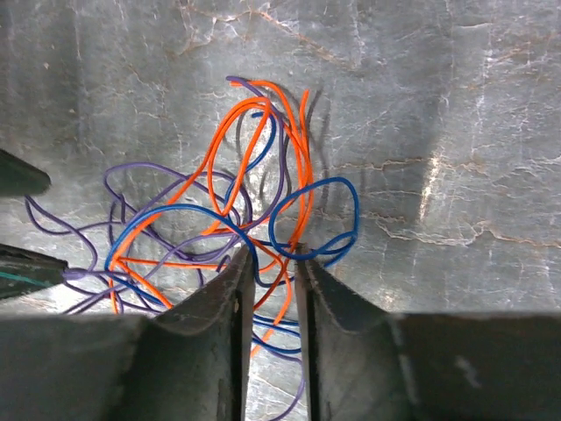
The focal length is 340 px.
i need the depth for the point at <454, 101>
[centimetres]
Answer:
12.7 cm
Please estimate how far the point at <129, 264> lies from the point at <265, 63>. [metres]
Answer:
0.135 m
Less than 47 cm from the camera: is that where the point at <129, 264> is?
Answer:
Yes
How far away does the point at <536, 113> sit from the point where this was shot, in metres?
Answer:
0.121 m
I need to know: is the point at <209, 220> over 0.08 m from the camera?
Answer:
Yes
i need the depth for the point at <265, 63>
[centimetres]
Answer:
14.4 cm
